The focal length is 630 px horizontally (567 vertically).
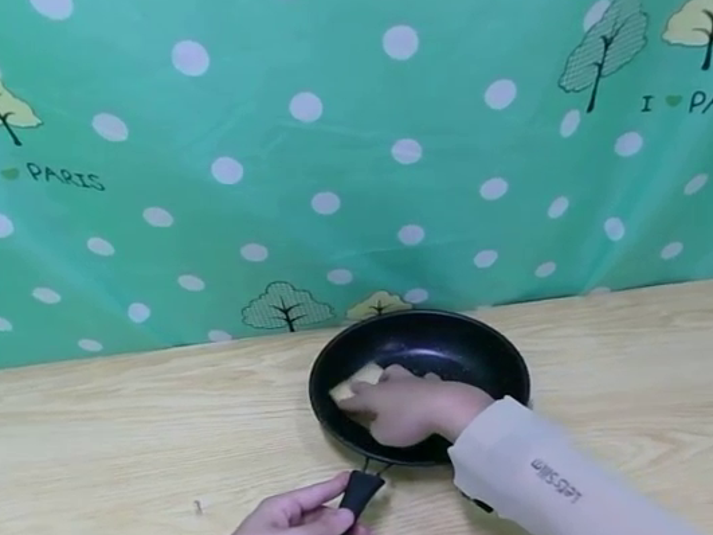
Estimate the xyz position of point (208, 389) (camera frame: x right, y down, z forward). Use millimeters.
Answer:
(-163, 149, 673)

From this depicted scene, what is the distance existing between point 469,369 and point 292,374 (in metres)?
0.194

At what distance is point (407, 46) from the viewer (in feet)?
1.643

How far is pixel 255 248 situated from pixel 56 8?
26.4 centimetres

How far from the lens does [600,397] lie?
61.8 centimetres

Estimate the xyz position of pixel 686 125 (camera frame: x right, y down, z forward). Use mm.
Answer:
(303, -142, 611)

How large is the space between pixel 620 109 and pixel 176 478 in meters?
0.573

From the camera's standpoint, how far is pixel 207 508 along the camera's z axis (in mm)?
552

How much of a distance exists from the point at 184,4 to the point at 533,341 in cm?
48.3

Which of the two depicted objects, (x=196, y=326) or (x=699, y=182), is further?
(x=196, y=326)

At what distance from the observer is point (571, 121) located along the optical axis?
590mm

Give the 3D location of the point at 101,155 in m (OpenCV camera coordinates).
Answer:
(-0.216, -0.104, 0.543)

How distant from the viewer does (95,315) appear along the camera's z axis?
68.9cm

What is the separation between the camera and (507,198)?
2.066ft

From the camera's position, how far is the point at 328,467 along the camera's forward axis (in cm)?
57.8

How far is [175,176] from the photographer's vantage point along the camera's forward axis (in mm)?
557

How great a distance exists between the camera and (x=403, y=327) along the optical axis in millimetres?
678

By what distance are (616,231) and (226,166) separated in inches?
16.69

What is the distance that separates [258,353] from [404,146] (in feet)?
1.022
